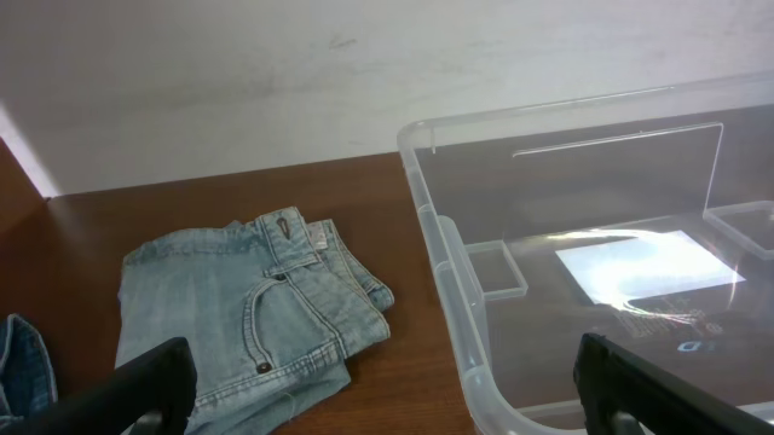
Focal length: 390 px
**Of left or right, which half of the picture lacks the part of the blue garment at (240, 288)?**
right

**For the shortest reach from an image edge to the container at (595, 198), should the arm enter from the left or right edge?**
right

